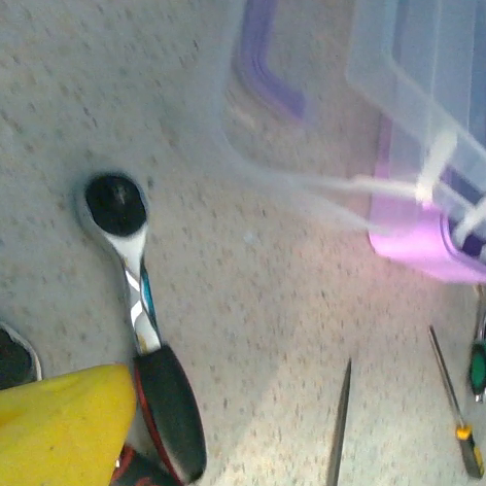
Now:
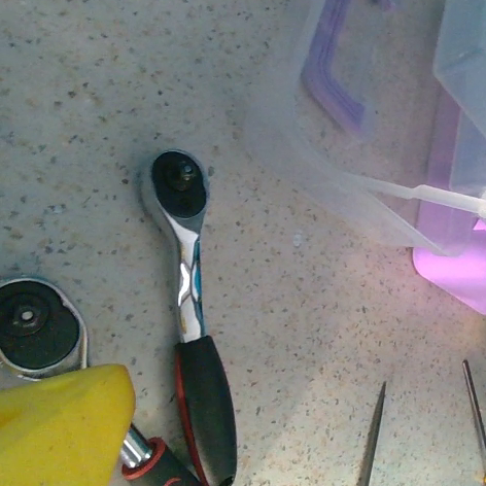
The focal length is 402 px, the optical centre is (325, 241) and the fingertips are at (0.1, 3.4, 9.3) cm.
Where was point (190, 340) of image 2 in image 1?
[147, 352]
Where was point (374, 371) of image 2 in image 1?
[338, 350]
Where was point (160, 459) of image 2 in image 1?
[130, 464]
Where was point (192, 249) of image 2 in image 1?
[137, 266]
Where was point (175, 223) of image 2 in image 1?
[116, 243]
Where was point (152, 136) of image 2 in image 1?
[84, 156]
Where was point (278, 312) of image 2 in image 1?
[236, 309]
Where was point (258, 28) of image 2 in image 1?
[185, 27]
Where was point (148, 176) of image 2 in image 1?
[84, 200]
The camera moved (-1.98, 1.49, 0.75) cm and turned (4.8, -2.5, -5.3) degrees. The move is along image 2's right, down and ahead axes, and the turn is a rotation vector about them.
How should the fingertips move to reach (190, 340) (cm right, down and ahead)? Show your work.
Same point in image 1: (147, 352)
Lens distortion: small
Corrected for the turn = (147, 352) rotated by (-4.8, 2.5, 5.3) degrees = (152, 370)
Shift in x = 152 − 190 = -38 px
Pixels from centre = 152 − 325 = -173 px
Depth = (focal length × move right − pixels from centre × move ahead) ÷ shift = (402 × (-1.98) − (-173) × 0.75) ÷ (-38) = (-795.96 − (-129.75)) ÷ (-38) = -666.21 ÷ (-38) = 17.5 cm
Right of the camera = (x − centre x) × depth ÷ focal length = (190 − 325) × 17.5 ÷ 402 = -5.9 cm
Down from the camera = (y − centre y) × depth ÷ focal length = (340 − 241) × 17.5 ÷ 402 = 4.3 cm
From the fingertips = (right, down, depth) − fingertips = (-5.9, 4.3, 17.5) − (0.1, 3.4, 9.3) = (-6.0, 0.9, 8.2) cm
Would the fingertips close on that exact spot? no
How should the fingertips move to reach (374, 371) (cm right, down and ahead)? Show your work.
Same point in image 1: (338, 350)
Lens distortion: small
Corrected for the turn = (338, 350) rotated by (-4.8, 2.5, 5.3) degrees = (344, 389)
Shift in x = 344 − 374 = -30 px
Pixels from centre = 344 − 325 = 19 px
Depth = (focal length × move right − pixels from centre × move ahead) ÷ shift = (402 × (-1.98) − 19 × 0.75) ÷ (-30) = (-795.96 − 14.25) ÷ (-30) = -810.21 ÷ (-30) = 27.0 cm
Right of the camera = (x − centre x) × depth ÷ focal length = (374 − 325) × 27.0 ÷ 402 = 3.3 cm
Down from the camera = (y − centre y) × depth ÷ focal length = (371 − 241) × 27.0 ÷ 402 = 8.7 cm
From the fingertips = (right, down, depth) − fingertips = (3.3, 8.7, 27.0) − (0.1, 3.4, 9.3) = (3.2, 5.3, 17.7) cm
Would the fingertips close on that exact spot? no
